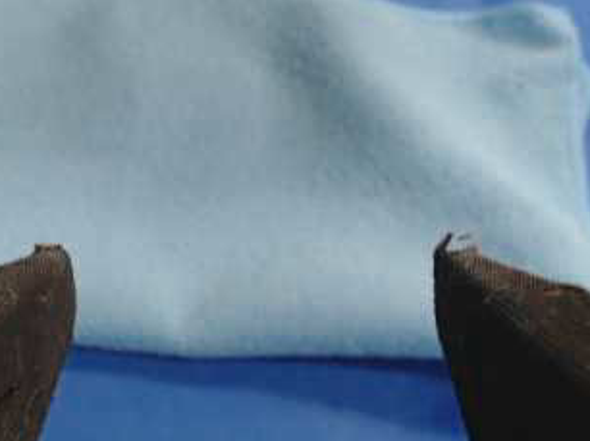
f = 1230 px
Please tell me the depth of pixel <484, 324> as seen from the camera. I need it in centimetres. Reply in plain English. Roughly 13.4 centimetres.
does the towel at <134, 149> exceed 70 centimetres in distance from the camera No.
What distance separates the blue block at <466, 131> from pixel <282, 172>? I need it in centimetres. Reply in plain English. I can't find the blue block in this picture.
